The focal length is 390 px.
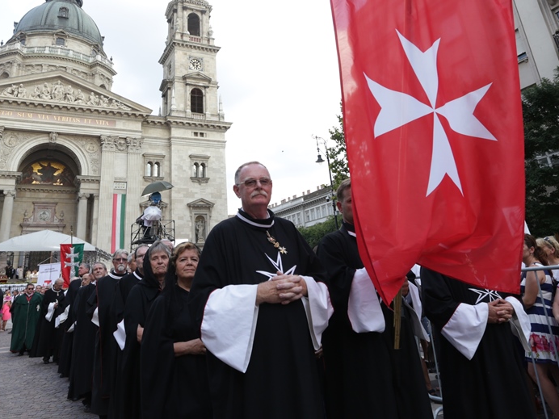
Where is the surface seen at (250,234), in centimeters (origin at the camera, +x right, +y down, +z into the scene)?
(-21, 18, 279)

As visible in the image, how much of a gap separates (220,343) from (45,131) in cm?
3569

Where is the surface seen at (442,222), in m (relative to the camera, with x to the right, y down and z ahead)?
(0.93, 0.07, 2.20)

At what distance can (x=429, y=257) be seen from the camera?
7.14ft

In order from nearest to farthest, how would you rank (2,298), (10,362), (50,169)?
(2,298)
(10,362)
(50,169)

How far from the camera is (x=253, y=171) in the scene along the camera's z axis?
2.86 meters

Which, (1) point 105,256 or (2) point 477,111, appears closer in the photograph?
(2) point 477,111

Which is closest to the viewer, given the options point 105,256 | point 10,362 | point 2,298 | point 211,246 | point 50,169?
point 211,246

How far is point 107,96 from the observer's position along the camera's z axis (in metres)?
34.5

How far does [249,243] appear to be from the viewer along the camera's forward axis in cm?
275

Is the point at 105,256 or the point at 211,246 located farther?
the point at 105,256

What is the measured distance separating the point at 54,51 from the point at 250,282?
167ft

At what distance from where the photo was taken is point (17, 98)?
3132 centimetres

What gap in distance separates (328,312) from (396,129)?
1.22 metres

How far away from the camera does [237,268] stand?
2.65 m

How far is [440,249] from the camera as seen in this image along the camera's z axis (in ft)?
7.13

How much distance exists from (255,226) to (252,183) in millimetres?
312

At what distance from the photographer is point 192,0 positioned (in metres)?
39.9

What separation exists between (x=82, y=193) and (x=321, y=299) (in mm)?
34199

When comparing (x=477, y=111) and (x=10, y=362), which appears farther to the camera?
(x=10, y=362)

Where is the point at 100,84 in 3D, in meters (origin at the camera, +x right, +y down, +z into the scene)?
(-20.53, -14.38, 44.97)

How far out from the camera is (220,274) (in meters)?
2.59

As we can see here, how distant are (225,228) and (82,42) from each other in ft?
178
